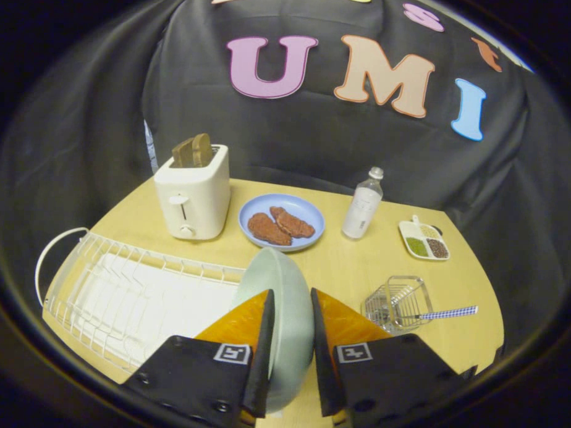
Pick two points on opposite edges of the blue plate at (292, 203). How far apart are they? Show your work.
Actual size ≈ 20.6 cm
Edges: (239, 222), (324, 222)
Apparent size = 324 - 239 = 85 px
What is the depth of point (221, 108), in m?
0.616
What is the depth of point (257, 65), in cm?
50.5
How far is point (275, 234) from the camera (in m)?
0.446
